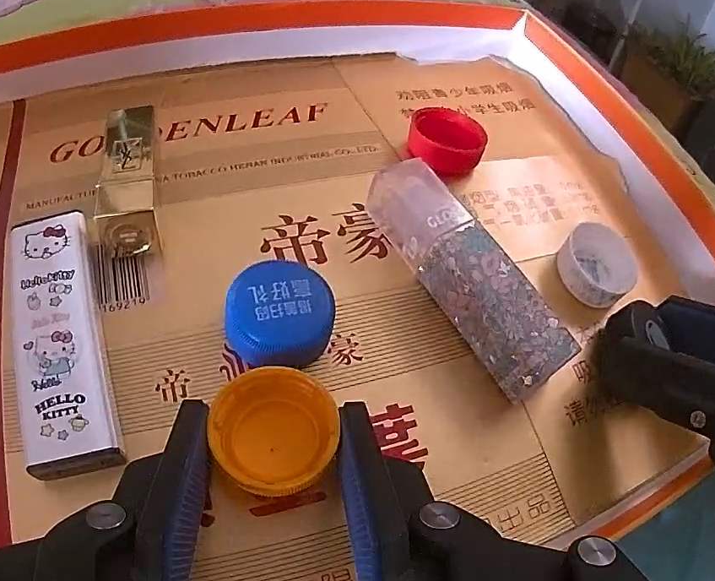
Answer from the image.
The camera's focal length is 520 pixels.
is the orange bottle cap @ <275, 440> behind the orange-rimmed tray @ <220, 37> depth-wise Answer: No.
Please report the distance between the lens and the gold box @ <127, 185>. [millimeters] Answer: 141 millimeters.
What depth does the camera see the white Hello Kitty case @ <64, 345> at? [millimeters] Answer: 117 millimeters.
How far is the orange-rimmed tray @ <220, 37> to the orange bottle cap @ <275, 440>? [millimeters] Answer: 174 millimeters.
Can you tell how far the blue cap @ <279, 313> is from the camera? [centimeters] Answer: 13.2 centimeters.
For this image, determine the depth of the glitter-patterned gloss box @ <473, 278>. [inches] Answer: 5.6 inches.
